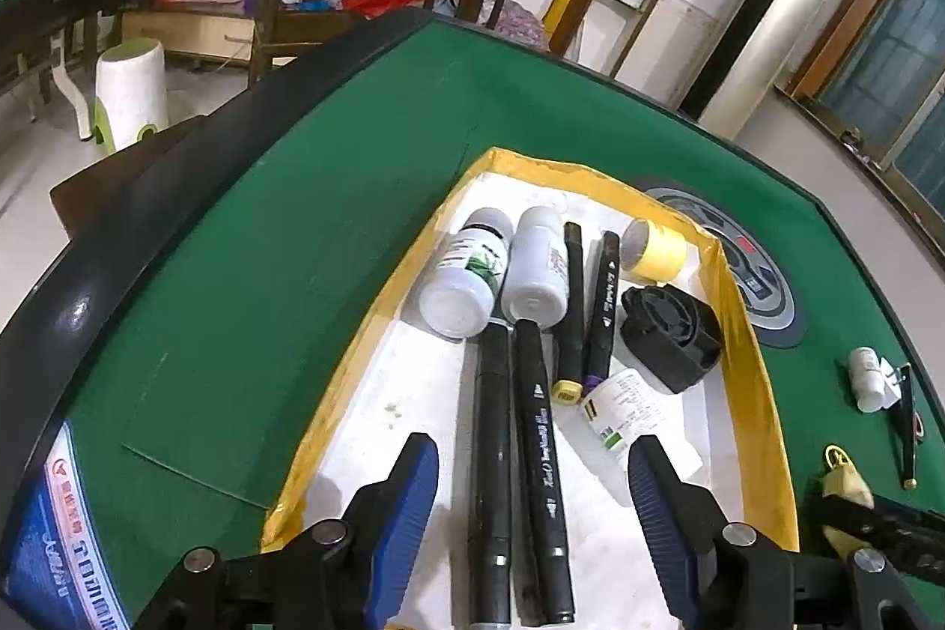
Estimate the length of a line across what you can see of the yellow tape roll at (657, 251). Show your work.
Physical size ~ 4.7 cm
Edges: (622, 237), (682, 265)
Apparent size = sqrt((682 - 622)**2 + (265 - 237)**2) = 66 px
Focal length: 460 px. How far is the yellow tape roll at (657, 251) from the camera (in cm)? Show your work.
Distance = focal length * physical size / apparent size = 460 * 4.7 / 66 = 32.8 cm
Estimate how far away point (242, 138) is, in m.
0.253
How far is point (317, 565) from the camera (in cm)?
6.5
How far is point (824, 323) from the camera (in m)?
0.437
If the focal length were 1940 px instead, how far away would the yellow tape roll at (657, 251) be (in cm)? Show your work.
Distance = focal length * physical size / apparent size = 1940 * 4.7 / 66 = 138.2 cm
